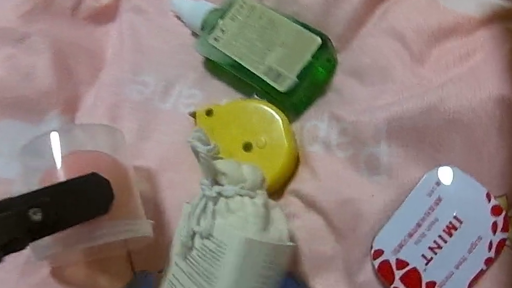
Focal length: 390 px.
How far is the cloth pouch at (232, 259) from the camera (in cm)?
15.0
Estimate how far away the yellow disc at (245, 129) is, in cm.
21.3
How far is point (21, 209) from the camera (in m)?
0.132
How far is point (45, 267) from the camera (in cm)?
19.0
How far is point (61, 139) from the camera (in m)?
0.176
